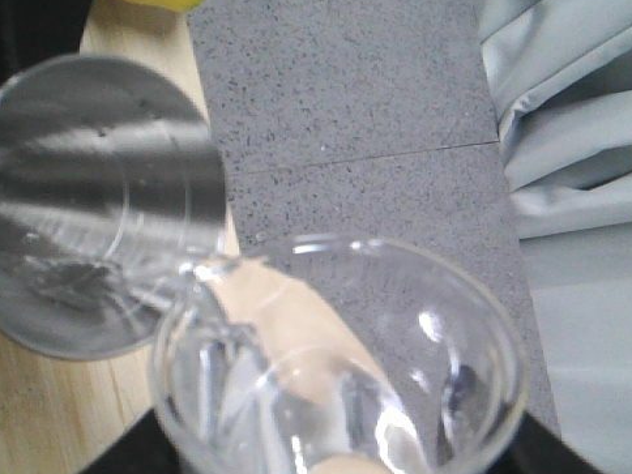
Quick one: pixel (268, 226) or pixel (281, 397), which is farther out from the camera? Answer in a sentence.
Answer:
That's pixel (268, 226).
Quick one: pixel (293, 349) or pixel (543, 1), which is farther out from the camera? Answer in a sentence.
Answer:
That's pixel (543, 1).
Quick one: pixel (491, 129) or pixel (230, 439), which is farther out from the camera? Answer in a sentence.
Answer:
That's pixel (491, 129).
